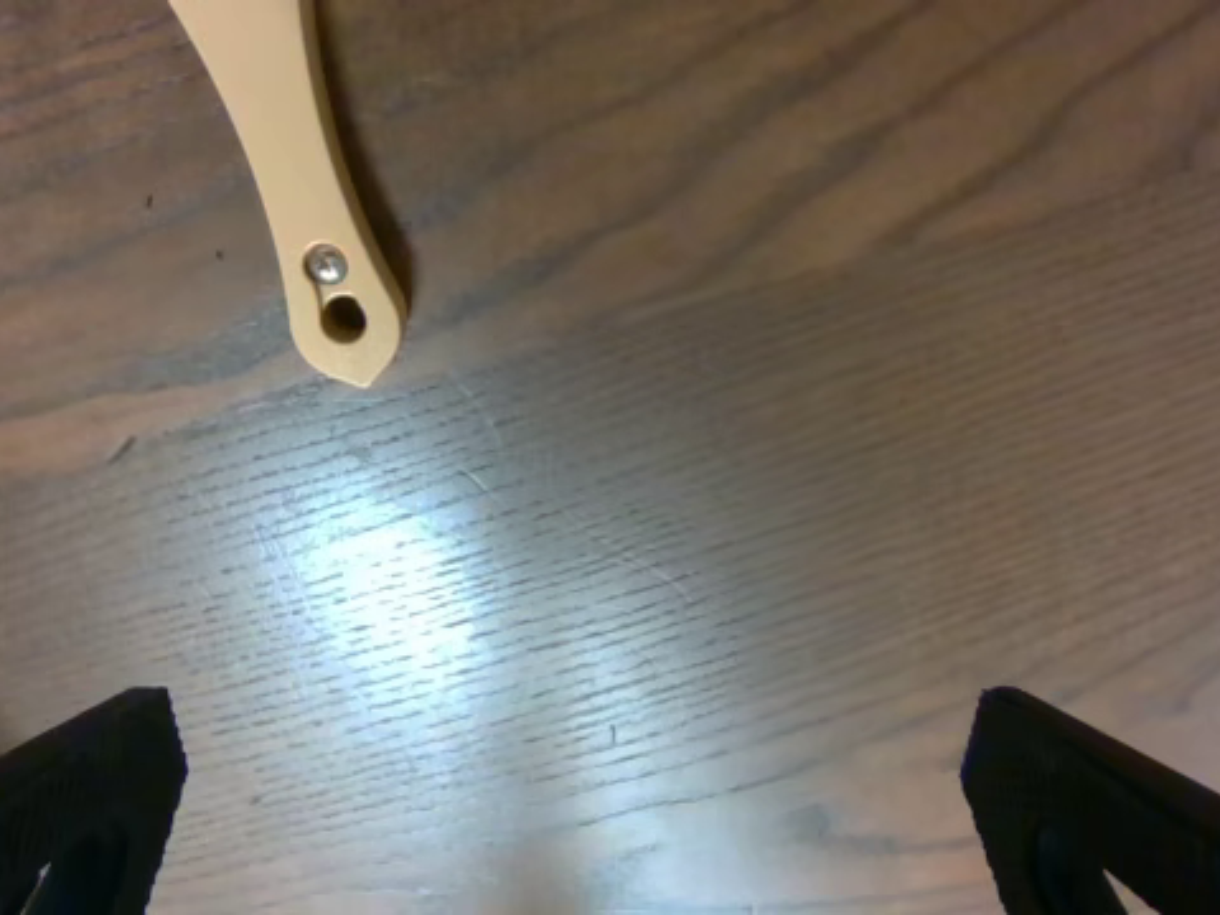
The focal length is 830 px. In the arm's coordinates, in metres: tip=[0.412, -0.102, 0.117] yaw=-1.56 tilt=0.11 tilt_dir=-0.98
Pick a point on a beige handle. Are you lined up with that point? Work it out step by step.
Beige handle: at (255, 39)
Where the gripper would land: (524, 410)
Offset right in the image ≈ -0.053 m
Offset up in the image ≈ 0.085 m
Image right, in the arm's axes = (cos(yaw), sin(yaw)) = (cos(-1.56), sin(-1.56)) = (0.011, -1.000)
Image up, in the arm's axes = (-sin(yaw), cos(yaw)) = (1.000, 0.011)
Move = offset right × image right + offset up × image up = -0.053 × (0.011, -1.000) + 0.085 × (1.000, 0.011) = (0.084, 0.054) m
Target = tip + move = (0.412, -0.102) + (0.084, 0.054) = (0.496, -0.048) m
Distance to move = √(0.084² + 0.054²) = 0.100 m
Lined up (within 0.02 m)? 0.100 ≥ 0.02, so no
